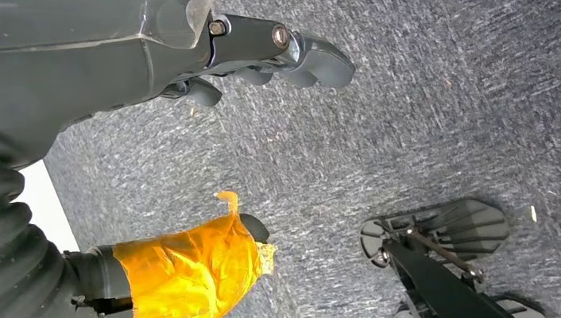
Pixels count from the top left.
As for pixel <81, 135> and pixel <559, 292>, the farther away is pixel <81, 135>.
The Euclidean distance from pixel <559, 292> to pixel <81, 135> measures 45.7 inches.
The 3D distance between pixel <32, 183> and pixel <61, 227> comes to 7.1 inches.
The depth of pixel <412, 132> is 22.5 inches.
